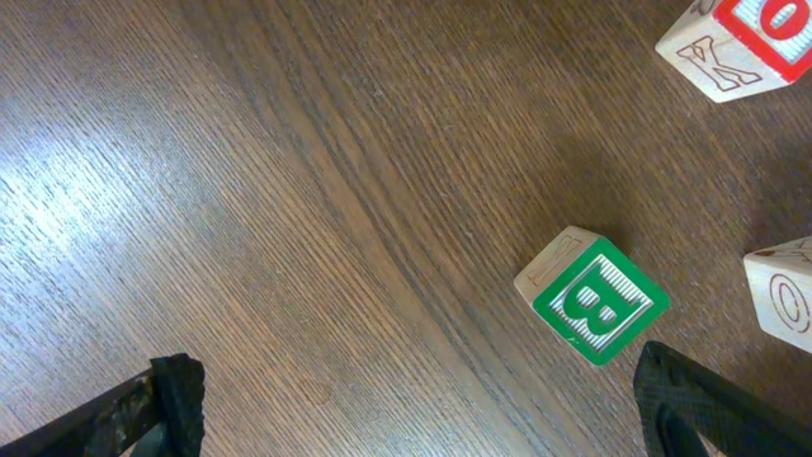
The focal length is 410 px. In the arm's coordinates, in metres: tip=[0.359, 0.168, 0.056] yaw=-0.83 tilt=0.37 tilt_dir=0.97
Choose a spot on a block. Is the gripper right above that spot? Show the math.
Block: at (585, 287)
Where the gripper would land: (419, 300)
Offset right in the image: about 0.051 m
Offset up in the image: about 0.014 m
Image right, in the arm's axes = (cos(yaw), sin(yaw)) = (cos(-0.83), sin(-0.83)) = (0.675, -0.738)
Image up, in the arm's axes = (-sin(yaw), cos(yaw)) = (0.738, 0.675)
Move = offset right * image right + offset up * image up = 0.051 * (0.675, -0.738) + 0.014 * (0.738, 0.675) = (0.045, -0.028) m
Target = tip + move = (0.359, 0.168) + (0.045, -0.028) = (0.404, 0.140) m
Distance to move = sqrt(0.045^2 + (-0.028)^2) = 0.053 m
Lined up (within 0.02 m)? 0.053 >= 0.02, so no
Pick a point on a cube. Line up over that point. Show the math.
Cube: at (777, 265)
Where the gripper would land: (419, 300)
Offset right in the image: about 0.117 m
Offset up in the image: about 0.020 m
Image right, in the arm's axes = (cos(yaw), sin(yaw)) = (cos(-0.83), sin(-0.83)) = (0.675, -0.738)
Image up, in the arm's axes = (-sin(yaw), cos(yaw)) = (0.738, 0.675)
Move = offset right * image right + offset up * image up = 0.117 * (0.675, -0.738) + 0.020 * (0.738, 0.675) = (0.094, -0.073) m
Target = tip + move = (0.359, 0.168) + (0.094, -0.073) = (0.453, 0.095) m
Distance to move = sqrt(0.094^2 + (-0.073)^2) = 0.119 m
Lined up already (within 0.02 m)? 0.119 >= 0.02, so no
